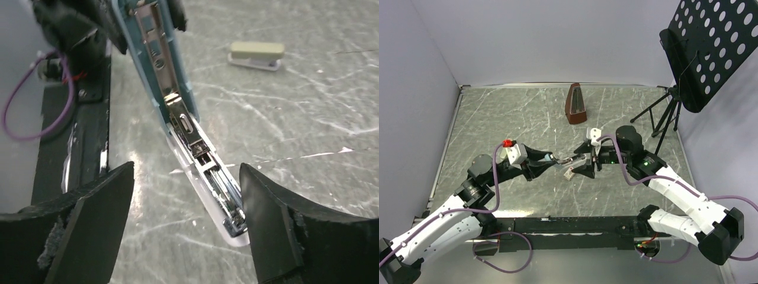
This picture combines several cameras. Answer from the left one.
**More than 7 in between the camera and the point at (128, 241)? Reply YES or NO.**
YES

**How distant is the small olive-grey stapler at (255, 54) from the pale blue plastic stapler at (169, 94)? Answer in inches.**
13.6 in

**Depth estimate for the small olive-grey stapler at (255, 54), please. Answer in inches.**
17.7 in

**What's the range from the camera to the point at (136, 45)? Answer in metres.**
0.132 m

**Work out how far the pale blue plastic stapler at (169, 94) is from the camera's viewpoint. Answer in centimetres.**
16.5 cm

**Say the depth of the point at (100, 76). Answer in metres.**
0.466 m

